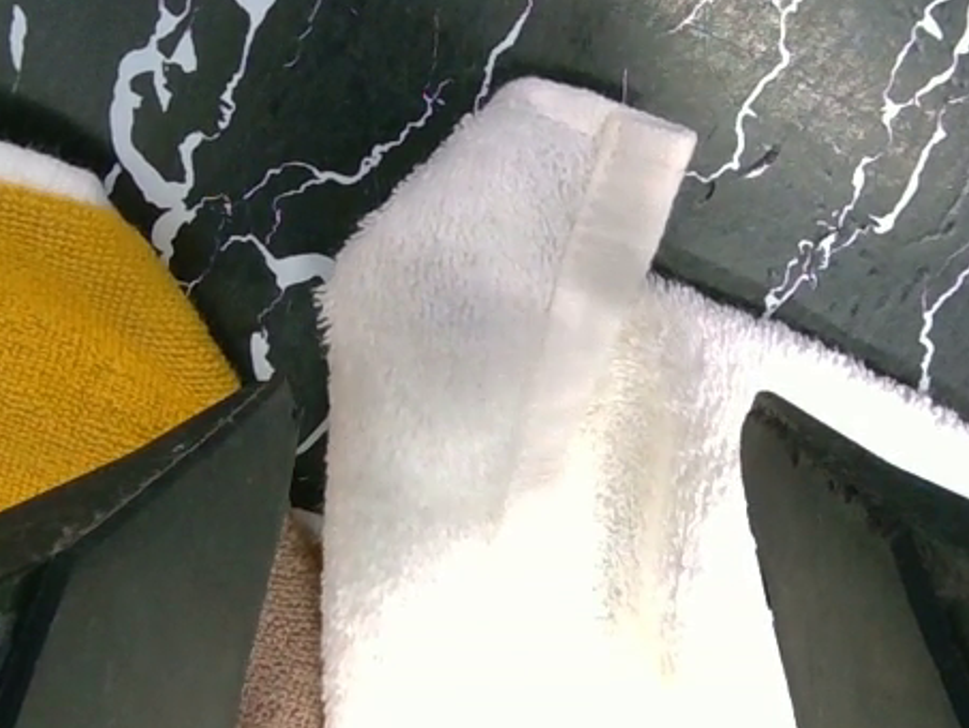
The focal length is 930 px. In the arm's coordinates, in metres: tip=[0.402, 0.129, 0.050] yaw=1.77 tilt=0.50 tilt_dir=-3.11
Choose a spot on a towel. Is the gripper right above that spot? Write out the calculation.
Towel: pixel (550, 654)
Where the gripper would land: (506, 362)
Offset right in the picture ≈ 0.009 m
Offset up in the picture ≈ -0.067 m
Picture right, in the arm's axes = (cos(yaw), sin(yaw)) = (cos(1.77), sin(1.77)) = (-0.198, 0.980)
Picture up, in the arm's axes = (-sin(yaw), cos(yaw)) = (-0.980, -0.198)
Move = offset right × picture right + offset up × picture up = 0.009 × (-0.198, 0.980) + (-0.067) × (-0.980, -0.198) = (0.064, 0.022) m
Goal = tip + move = (0.402, 0.129) + (0.064, 0.022) = (0.466, 0.151) m
Distance to move = √(0.064² + 0.022²) = 0.068 m
Lined up (within 0.02 m)? 0.068 ≥ 0.02, so no
